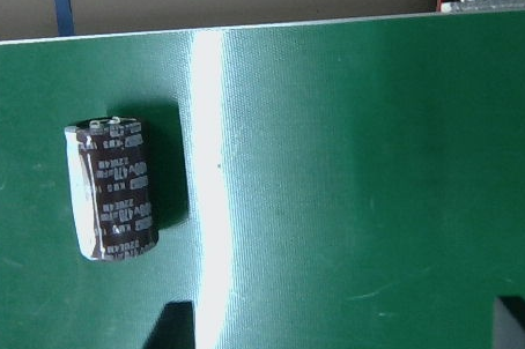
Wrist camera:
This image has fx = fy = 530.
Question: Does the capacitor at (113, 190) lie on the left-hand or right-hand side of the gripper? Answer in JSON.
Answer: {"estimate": "left"}

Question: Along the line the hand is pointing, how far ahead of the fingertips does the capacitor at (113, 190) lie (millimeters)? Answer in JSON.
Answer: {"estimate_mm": 54}

